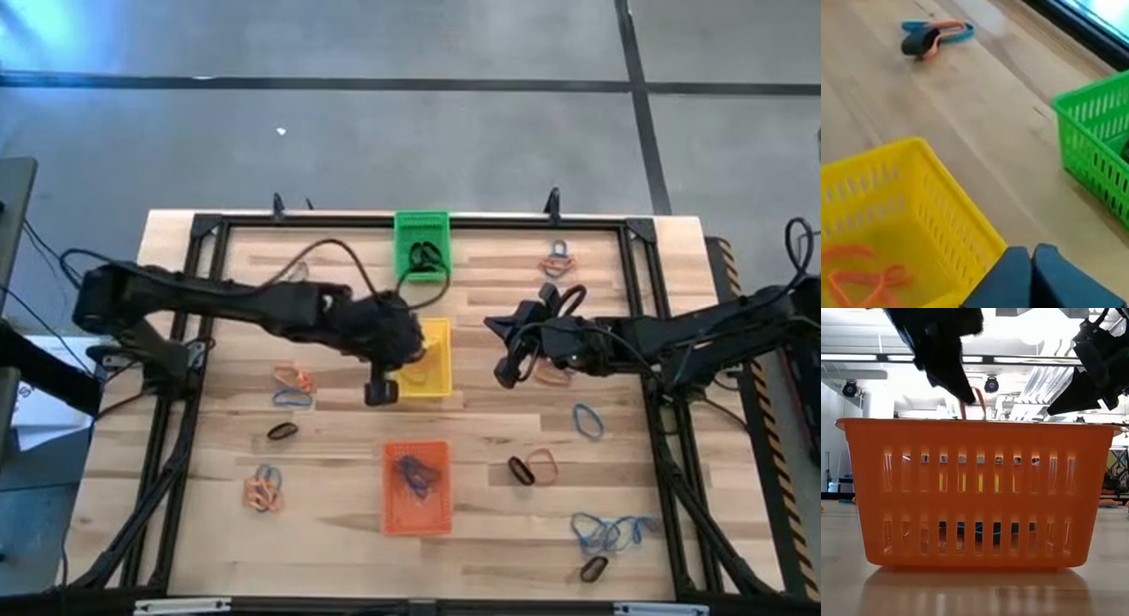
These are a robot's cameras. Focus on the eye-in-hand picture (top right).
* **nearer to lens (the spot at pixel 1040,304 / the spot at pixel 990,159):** the spot at pixel 1040,304
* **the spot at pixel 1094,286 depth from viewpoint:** 0.080 meters
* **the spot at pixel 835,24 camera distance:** 0.518 meters
